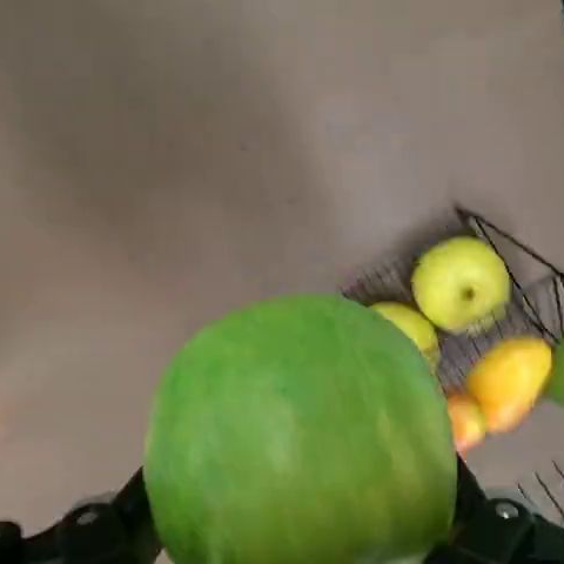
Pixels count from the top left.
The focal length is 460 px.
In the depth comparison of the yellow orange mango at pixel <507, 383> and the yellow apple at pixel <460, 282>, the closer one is the yellow orange mango.
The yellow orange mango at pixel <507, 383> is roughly 8.5 centimetres across.
